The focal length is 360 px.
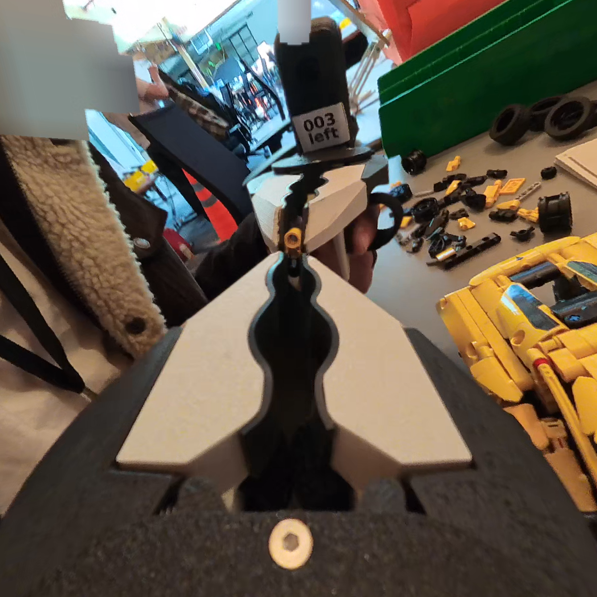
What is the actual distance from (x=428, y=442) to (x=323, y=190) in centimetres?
14.5

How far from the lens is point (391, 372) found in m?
0.08

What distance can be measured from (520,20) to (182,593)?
2.593ft

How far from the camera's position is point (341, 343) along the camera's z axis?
9.0cm

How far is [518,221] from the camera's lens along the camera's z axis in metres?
0.34

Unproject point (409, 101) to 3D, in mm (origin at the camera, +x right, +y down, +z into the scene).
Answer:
(150, -265, 483)

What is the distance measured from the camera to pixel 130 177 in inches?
139.16

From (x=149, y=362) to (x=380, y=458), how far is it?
5.5 centimetres

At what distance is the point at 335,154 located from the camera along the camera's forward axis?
10.00 inches

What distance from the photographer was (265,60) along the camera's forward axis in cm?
475.0

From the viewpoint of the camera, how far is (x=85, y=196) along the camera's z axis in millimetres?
258

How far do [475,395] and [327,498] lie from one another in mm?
192

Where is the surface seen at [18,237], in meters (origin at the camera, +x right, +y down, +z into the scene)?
(-0.192, -0.041, 0.246)

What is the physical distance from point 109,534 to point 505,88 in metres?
0.59

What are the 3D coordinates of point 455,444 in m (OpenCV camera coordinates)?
(0.029, 0.027, 0.067)

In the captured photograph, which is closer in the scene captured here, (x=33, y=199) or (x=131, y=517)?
(x=131, y=517)

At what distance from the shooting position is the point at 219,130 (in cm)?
266.4

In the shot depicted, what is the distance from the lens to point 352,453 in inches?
2.67

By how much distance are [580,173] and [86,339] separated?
1.491ft
